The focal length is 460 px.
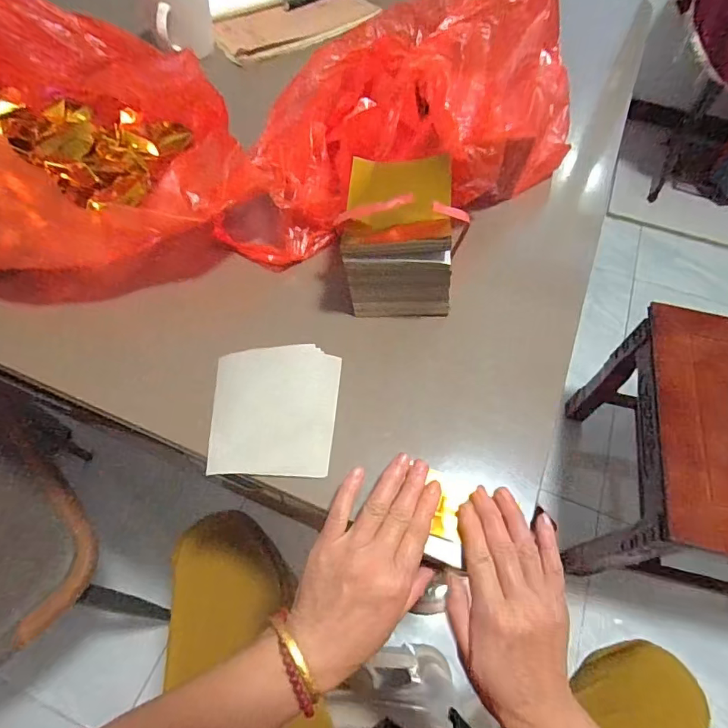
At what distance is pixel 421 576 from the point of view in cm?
34.7

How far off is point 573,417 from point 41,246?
1.228 meters

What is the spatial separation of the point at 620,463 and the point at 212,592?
1021mm

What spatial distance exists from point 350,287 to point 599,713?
0.586m

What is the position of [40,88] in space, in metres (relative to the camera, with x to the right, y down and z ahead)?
(-0.380, -0.324, 0.542)

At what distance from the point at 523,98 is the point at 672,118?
1682 mm

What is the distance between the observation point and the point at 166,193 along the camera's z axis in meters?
0.443

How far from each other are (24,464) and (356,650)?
29.46 inches

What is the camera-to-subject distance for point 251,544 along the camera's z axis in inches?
23.87

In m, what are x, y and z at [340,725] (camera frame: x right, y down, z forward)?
(-0.026, 0.393, 0.502)

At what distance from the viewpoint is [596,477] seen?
3.952ft

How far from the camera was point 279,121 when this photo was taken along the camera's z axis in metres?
0.487

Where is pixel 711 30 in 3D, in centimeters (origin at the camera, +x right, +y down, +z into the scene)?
(102.1, -98.3, 135.9)

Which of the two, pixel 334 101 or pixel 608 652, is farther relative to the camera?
pixel 608 652

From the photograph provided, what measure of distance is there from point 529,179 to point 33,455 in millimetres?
854

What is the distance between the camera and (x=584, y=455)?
1.235 metres

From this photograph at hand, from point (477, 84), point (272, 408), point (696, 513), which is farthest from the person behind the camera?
point (696, 513)

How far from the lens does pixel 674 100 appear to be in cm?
160.0

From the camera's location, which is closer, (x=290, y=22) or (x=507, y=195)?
(x=507, y=195)

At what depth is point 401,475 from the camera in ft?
1.120

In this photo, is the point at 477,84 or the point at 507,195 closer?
the point at 477,84

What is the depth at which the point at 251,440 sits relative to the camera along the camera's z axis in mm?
376

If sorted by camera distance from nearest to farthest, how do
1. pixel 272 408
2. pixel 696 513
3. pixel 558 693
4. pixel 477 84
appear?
pixel 558 693 < pixel 272 408 < pixel 477 84 < pixel 696 513
